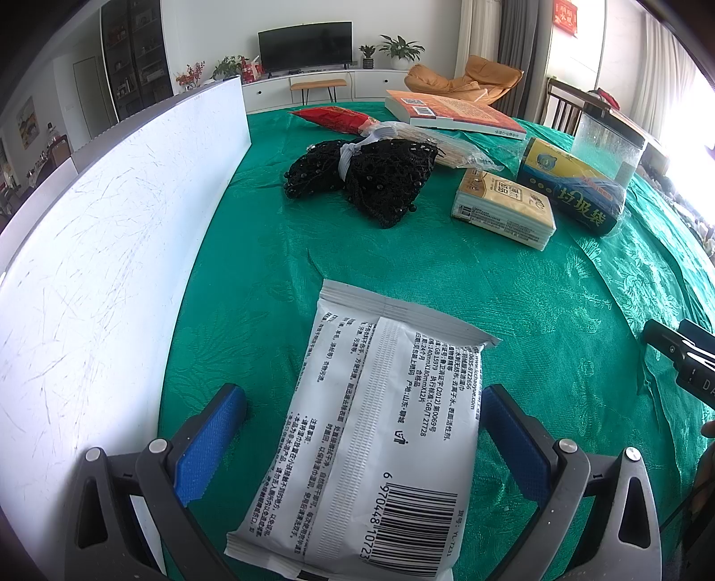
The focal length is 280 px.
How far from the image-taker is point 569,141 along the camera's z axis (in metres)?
0.402

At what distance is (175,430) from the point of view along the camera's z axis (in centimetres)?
9.6

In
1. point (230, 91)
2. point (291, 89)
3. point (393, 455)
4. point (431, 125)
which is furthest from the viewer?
point (291, 89)

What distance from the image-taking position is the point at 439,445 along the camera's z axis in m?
0.083

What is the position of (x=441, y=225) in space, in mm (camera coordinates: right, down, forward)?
(55, -56, 178)

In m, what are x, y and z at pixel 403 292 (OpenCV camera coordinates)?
(0.022, -0.008, 0.143)

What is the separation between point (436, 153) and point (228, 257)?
0.513ft

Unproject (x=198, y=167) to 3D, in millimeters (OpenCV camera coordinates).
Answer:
(-119, -102, 156)

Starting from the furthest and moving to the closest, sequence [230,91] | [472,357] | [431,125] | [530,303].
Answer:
[431,125], [230,91], [530,303], [472,357]

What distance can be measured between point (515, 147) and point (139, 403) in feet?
1.528

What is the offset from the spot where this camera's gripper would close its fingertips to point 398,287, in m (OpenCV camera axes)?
(0.020, -0.045, 0.014)

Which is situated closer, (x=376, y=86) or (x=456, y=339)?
(x=456, y=339)

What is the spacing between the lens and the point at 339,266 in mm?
154

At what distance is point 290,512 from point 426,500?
43 millimetres

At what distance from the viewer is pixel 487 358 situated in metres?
0.120

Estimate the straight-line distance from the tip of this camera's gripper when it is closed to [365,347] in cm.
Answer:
3.1

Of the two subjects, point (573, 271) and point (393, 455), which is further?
point (573, 271)

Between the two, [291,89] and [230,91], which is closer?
[230,91]

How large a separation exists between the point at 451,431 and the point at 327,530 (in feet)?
0.176

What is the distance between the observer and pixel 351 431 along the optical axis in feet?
0.282

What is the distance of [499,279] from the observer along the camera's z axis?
0.150m

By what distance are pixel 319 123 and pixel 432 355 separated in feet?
1.062

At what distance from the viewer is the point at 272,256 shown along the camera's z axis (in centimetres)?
15.9

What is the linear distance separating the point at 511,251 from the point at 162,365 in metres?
0.220

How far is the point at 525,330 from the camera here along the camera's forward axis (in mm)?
129

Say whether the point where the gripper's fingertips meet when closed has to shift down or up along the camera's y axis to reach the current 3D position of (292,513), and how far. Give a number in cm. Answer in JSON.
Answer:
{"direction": "down", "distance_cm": 2.9}

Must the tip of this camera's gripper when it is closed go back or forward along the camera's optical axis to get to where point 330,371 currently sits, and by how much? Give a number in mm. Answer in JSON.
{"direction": "back", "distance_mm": 29}
